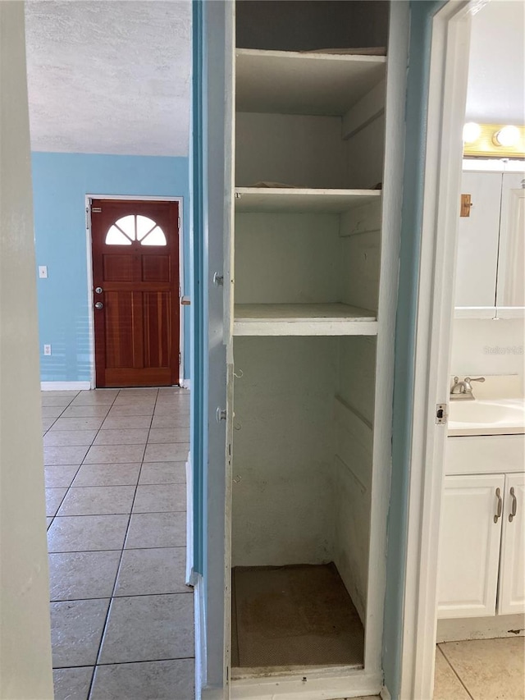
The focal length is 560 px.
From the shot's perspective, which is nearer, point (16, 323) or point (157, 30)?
point (16, 323)

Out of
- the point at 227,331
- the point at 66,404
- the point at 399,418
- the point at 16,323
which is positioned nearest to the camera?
the point at 16,323

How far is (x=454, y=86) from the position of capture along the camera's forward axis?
4.82ft

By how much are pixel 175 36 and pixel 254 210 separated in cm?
121

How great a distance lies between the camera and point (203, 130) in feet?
5.80

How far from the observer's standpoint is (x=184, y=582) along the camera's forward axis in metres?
2.36

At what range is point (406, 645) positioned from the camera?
1.65 meters

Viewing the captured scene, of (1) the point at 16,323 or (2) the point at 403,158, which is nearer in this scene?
(1) the point at 16,323

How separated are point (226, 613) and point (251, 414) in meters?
0.84

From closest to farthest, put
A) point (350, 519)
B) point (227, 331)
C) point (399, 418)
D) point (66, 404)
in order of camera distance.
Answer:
1. point (227, 331)
2. point (399, 418)
3. point (350, 519)
4. point (66, 404)

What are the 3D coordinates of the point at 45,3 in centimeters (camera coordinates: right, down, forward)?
(-90, -144, 232)

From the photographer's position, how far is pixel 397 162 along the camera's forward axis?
1543 millimetres

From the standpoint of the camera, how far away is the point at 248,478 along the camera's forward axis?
2.25 meters

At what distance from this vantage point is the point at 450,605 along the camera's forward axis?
1.95 metres

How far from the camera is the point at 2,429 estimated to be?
0.57 meters

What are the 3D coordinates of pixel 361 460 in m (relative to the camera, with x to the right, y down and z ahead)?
(0.34, 0.39, 1.95)

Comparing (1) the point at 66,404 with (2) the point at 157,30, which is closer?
(2) the point at 157,30

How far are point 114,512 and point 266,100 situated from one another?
7.27 ft

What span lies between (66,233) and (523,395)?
178 inches

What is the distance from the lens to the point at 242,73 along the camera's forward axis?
5.21ft

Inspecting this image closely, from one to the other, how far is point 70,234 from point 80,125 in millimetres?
1357

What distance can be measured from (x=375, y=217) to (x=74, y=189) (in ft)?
14.6

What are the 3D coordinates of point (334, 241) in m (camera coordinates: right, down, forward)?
(0.27, -0.41, 2.12)
